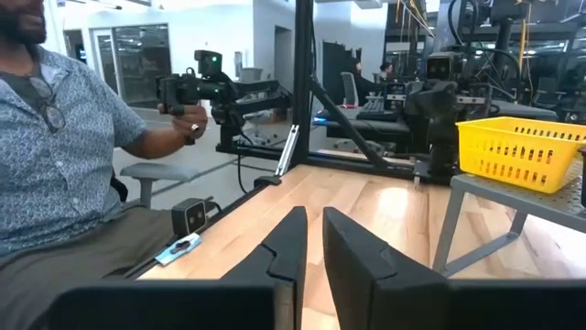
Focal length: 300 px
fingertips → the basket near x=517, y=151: 30 cm
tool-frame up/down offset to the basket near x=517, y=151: down by 4 cm
